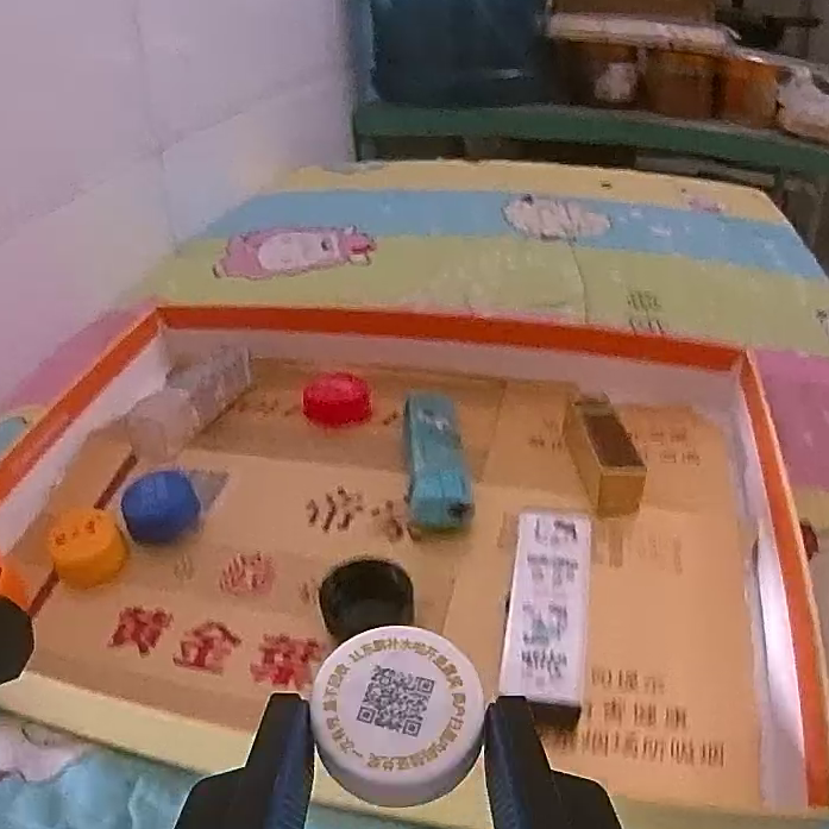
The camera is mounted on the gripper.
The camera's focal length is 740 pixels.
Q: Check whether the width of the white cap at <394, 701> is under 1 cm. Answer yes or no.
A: no
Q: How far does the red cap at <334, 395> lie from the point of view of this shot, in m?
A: 0.323 m
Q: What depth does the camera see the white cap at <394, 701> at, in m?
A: 0.120 m
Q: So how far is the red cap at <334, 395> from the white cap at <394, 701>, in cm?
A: 22.2 cm
